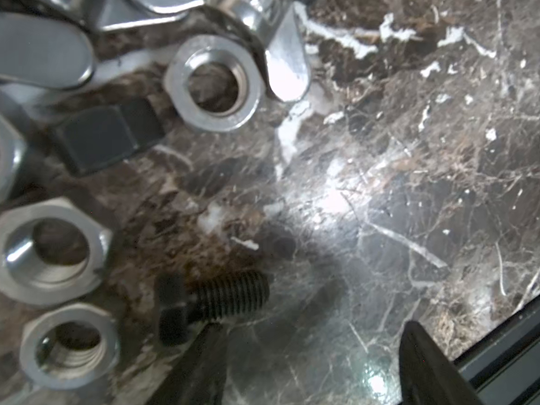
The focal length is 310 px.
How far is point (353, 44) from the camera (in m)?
0.109
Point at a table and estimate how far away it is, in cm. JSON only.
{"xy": [495, 128], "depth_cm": 13.7}
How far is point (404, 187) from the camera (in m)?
0.123
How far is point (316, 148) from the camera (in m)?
0.108
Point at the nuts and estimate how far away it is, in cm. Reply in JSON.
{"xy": [44, 245], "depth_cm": 8.3}
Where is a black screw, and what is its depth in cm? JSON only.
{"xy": [223, 301], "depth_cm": 9.3}
